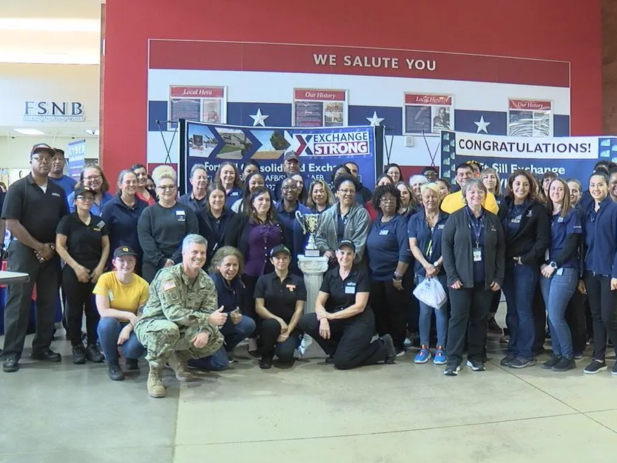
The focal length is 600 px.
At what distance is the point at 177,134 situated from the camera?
8062 mm

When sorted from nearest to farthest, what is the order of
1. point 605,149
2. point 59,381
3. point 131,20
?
point 59,381, point 605,149, point 131,20

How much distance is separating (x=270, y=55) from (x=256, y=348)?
454 centimetres

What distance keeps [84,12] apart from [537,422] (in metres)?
10.8

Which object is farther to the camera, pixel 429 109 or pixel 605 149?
pixel 429 109

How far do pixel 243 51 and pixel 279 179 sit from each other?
8.38 feet

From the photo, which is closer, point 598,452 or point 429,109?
point 598,452

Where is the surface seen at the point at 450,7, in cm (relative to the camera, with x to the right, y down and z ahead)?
(209, -328, 866)

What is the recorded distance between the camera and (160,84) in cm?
804

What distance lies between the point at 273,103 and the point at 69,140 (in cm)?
1209

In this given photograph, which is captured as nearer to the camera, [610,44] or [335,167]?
[335,167]

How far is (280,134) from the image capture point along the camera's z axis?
671 cm

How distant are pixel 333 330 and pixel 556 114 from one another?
6.02m

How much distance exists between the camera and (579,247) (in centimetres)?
456

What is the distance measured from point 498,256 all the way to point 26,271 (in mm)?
3695

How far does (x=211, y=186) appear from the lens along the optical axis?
17.7 feet

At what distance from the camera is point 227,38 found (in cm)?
817

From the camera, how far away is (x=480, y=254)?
4.53 meters

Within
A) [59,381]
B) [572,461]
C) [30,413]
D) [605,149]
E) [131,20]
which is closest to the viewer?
[572,461]

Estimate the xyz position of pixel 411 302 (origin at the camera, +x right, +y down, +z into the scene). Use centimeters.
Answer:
(94, 64, 539)

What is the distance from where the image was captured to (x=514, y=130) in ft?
28.7

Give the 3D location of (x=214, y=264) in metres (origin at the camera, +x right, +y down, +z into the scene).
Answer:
(-0.75, 0.26, 4.80)

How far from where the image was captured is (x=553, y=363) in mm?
4674
